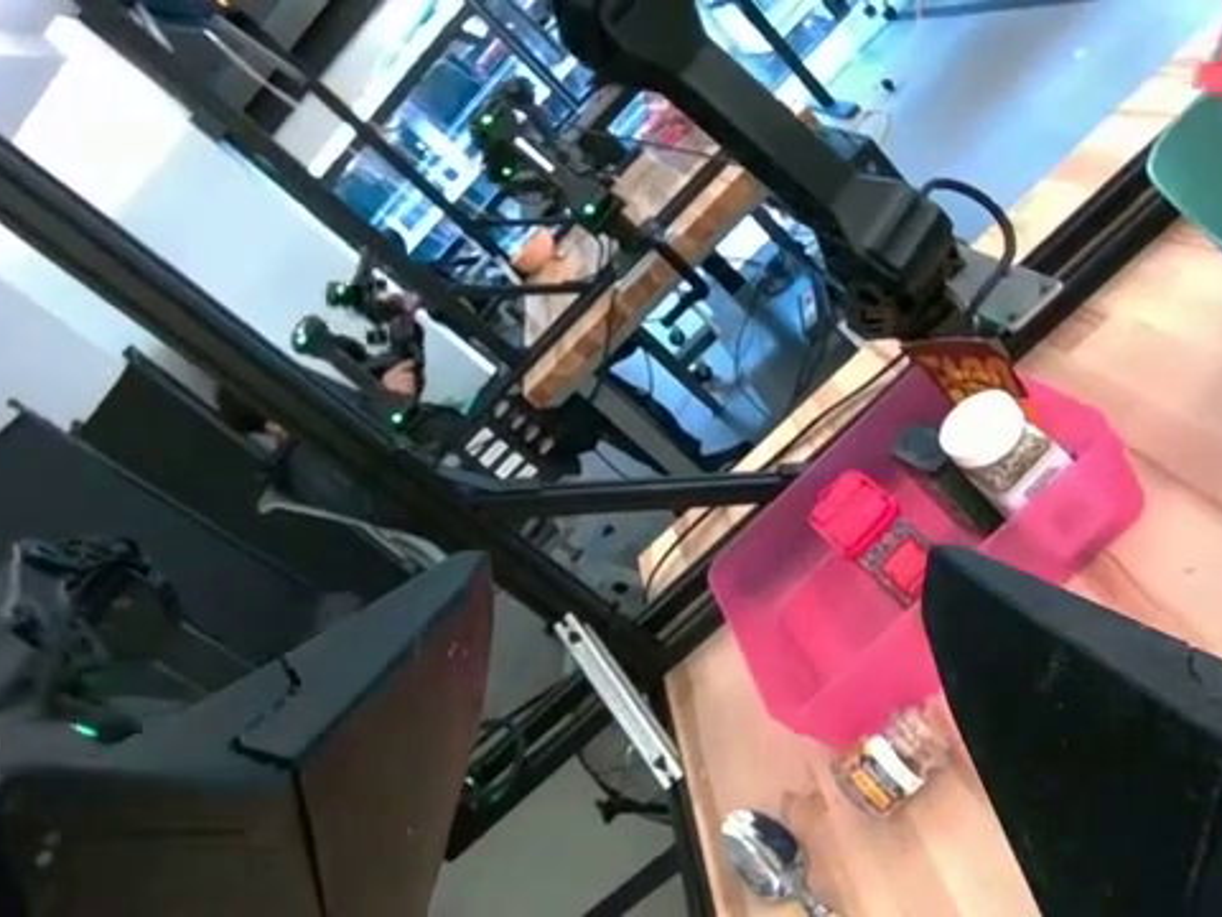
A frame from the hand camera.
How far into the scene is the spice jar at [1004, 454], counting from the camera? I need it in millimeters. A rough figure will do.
440 mm
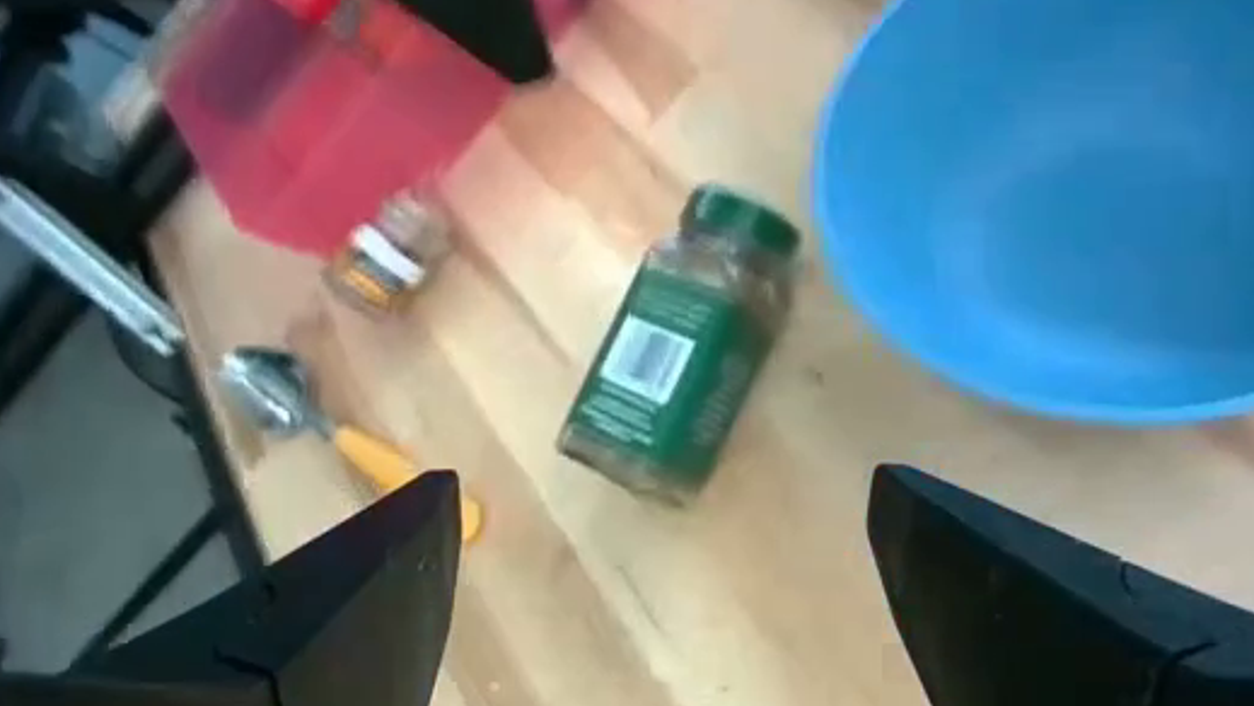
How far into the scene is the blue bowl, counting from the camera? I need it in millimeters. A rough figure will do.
247 mm
